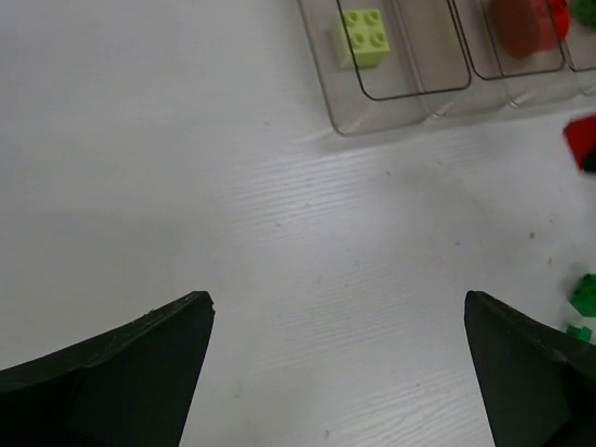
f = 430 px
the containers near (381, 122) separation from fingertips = 18.4 cm
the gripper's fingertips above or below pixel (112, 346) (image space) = above
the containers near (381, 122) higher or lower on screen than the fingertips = higher
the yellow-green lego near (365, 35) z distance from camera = 29.2 cm
